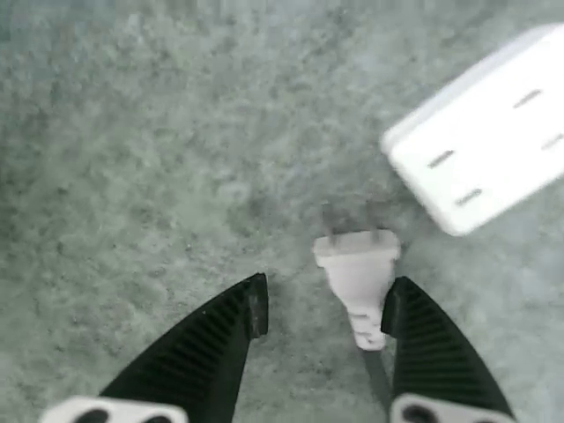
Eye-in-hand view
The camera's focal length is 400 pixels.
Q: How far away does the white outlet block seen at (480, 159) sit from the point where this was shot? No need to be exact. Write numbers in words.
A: Ten centimetres
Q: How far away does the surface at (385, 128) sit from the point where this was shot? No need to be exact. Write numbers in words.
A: Twelve centimetres
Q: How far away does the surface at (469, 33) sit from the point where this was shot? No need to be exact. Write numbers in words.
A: Ten centimetres
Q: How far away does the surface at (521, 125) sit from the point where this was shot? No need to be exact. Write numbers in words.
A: Nine centimetres
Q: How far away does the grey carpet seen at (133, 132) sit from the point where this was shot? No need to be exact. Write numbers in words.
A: Twelve centimetres
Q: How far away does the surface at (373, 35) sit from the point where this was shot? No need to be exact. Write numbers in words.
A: Eleven centimetres
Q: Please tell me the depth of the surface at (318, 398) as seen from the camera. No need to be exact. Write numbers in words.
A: Sixteen centimetres
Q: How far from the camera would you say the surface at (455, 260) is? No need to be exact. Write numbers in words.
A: Thirteen centimetres
